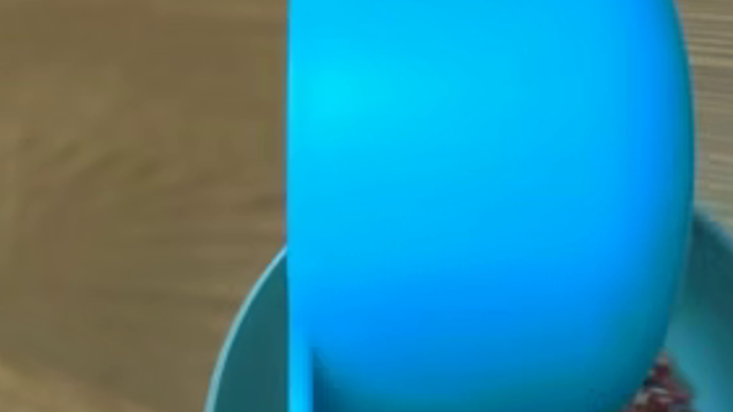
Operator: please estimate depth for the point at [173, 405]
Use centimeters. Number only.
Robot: 37.6
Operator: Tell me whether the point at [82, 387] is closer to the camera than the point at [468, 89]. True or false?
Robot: false
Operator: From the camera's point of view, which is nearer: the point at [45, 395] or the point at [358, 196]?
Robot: point at [358, 196]
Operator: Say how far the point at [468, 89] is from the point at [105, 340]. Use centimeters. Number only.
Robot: 35.2
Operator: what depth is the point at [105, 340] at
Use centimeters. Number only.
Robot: 40.2
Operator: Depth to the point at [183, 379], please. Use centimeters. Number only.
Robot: 37.9
